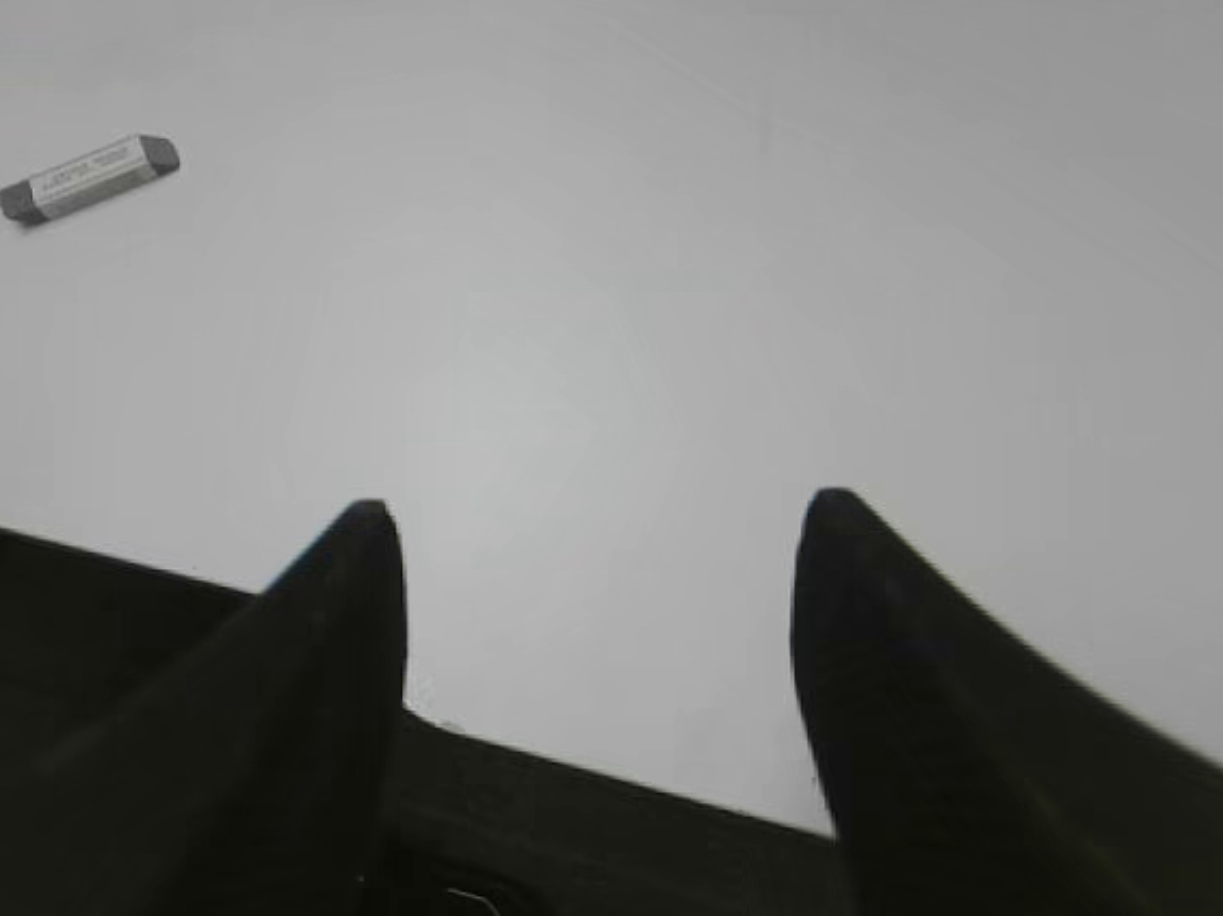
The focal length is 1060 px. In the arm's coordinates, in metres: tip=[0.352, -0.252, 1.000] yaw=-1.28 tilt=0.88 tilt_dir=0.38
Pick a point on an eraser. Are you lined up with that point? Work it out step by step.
Eraser: pixel (91, 176)
Spot straight below the gripper: (670, 759)
Error right in the image ≈ -0.214 m
Error up in the image ≈ 0.217 m
Image right, in the arm's axes = (cos(yaw), sin(yaw)) = (cos(-1.28), sin(-1.28)) = (0.287, -0.958)
Image up, in the arm's axes = (-sin(yaw), cos(yaw)) = (0.958, 0.287)
Move = error right × image right + error up × image up = -0.214 × (0.287, -0.958) + 0.217 × (0.958, 0.287) = (0.146, 0.267) m
New position = tip + move = (0.352, -0.252) + (0.146, 0.267) = (0.498, 0.015) m
Distance to move = √(0.146² + 0.267²) = 0.304 m
Lined up (within 0.02 m)? 0.304 ≥ 0.02, so no
